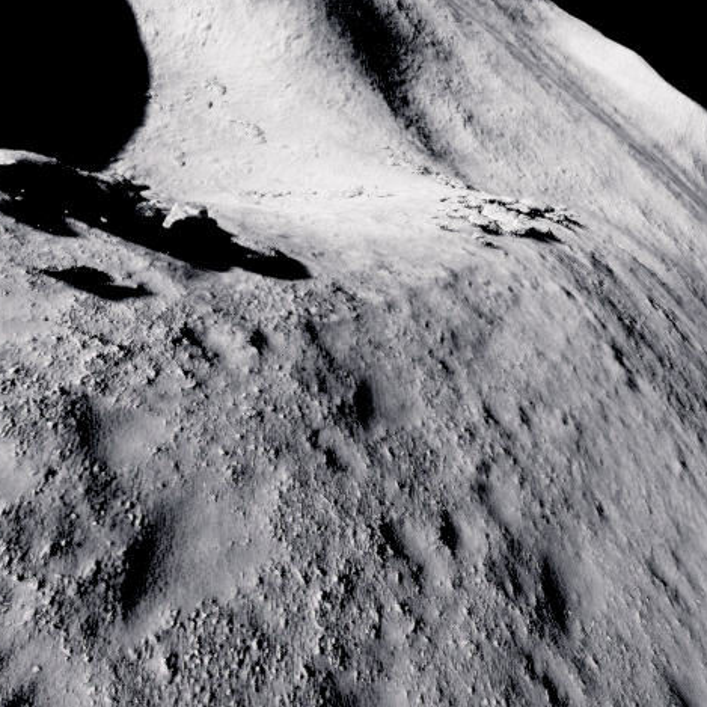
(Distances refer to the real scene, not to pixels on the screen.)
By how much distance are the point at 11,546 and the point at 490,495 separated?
6468mm

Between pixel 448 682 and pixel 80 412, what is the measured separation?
5207 mm

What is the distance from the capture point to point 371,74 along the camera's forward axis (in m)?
71.3

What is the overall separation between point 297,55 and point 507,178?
113ft

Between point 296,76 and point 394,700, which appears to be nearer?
point 394,700

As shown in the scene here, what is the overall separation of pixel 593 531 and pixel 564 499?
0.72 meters

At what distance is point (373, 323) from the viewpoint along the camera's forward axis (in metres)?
9.87

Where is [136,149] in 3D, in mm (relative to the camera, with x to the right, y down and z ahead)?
(-20088, -18742, 46472)

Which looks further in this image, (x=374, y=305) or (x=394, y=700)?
(x=374, y=305)

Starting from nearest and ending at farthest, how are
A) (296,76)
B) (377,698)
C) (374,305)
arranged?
(377,698) < (374,305) < (296,76)

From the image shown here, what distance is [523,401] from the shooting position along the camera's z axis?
10500 millimetres

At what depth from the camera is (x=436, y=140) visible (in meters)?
71.5

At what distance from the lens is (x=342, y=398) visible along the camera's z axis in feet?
25.4

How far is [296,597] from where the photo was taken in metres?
5.15

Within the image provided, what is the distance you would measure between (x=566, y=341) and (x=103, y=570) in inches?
519

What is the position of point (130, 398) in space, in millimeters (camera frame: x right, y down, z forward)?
(-2696, 564, 5884)

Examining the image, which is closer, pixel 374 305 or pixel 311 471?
pixel 311 471

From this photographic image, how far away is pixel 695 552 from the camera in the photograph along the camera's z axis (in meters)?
9.83

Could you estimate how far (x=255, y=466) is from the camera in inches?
239

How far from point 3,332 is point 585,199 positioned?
291 ft

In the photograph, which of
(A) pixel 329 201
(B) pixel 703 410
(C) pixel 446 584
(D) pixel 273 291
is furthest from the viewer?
(A) pixel 329 201

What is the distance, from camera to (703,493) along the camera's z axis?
1187 centimetres

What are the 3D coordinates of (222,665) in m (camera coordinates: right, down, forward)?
(-1.23, 2.94, 4.39)
